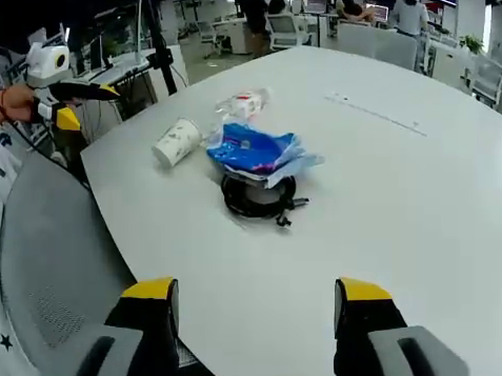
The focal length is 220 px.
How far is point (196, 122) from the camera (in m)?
0.514
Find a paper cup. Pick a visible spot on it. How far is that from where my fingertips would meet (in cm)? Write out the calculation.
Where the fingertips would meet: pixel (269, 272), depth: about 12.8 cm
Paper cup: pixel (182, 138), depth: about 38.2 cm
Forward = object depth - fingertip depth = 38.2 - 12.8 = 25.4 cm
Right of the fingertips: about -13.4 cm
Down from the fingertips: about -13.3 cm
Total distance = sqrt(forward^2 + right^2 + down^2) = sqrt(25.4^2 + (-13.4)^2 + (-13.3)^2) = 31.6 cm
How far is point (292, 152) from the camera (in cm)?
28.7
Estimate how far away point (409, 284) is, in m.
0.192
